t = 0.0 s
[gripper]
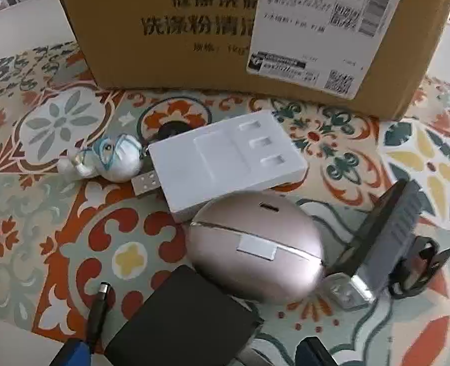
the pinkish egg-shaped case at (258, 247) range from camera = 120 mm
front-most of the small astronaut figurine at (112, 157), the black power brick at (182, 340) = the black power brick
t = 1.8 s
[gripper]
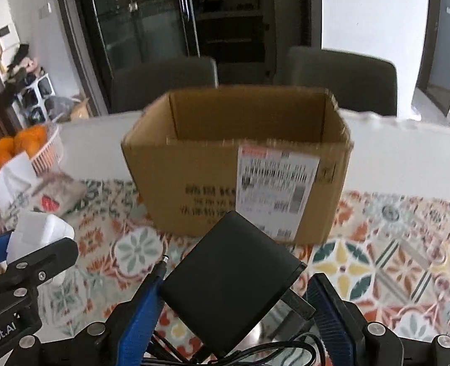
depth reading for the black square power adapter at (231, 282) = 95 mm
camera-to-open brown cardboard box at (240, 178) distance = 256 mm
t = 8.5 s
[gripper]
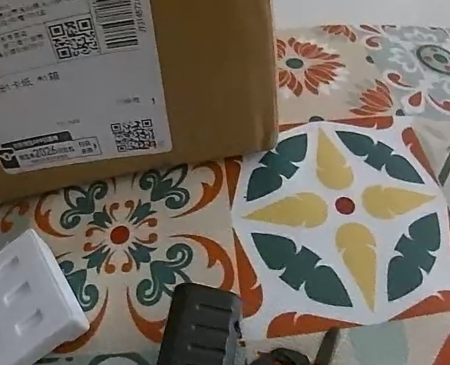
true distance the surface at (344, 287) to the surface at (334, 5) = 216 mm
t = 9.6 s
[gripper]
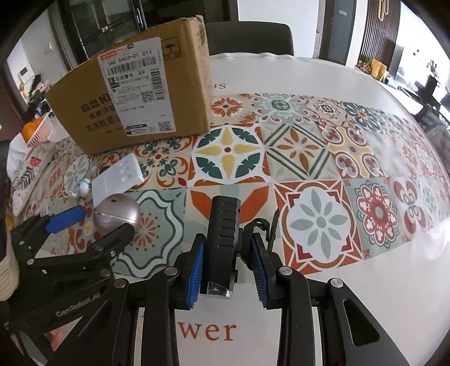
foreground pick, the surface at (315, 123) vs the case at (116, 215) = the case at (116, 215)
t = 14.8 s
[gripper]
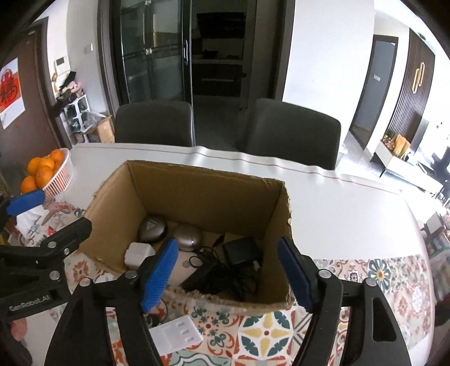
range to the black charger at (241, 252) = 259 mm
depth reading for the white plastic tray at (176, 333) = 185 mm
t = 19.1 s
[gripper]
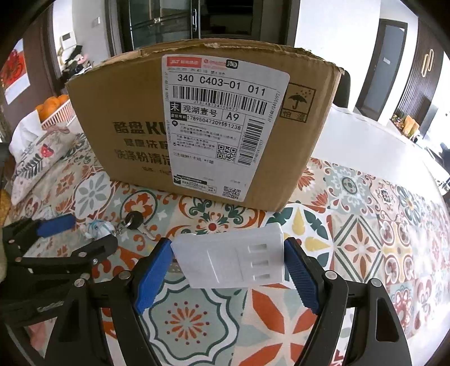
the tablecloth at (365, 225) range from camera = 177 mm
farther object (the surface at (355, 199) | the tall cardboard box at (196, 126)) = the surface at (355, 199)
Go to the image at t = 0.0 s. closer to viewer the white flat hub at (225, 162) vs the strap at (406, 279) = the strap
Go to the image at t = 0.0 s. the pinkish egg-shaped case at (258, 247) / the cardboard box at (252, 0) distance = 135 mm
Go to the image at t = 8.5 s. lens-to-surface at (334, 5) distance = 270 mm
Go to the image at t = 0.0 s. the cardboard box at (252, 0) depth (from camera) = 153 mm
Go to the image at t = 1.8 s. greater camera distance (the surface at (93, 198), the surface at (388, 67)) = the surface at (388, 67)
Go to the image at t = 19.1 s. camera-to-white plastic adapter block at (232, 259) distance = 109 mm
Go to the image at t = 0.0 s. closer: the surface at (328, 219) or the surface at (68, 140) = the surface at (328, 219)
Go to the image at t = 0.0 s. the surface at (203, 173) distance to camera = 158 mm
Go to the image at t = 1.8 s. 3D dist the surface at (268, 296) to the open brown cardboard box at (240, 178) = 172 mm
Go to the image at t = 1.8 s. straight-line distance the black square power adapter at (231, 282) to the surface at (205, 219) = 217 mm
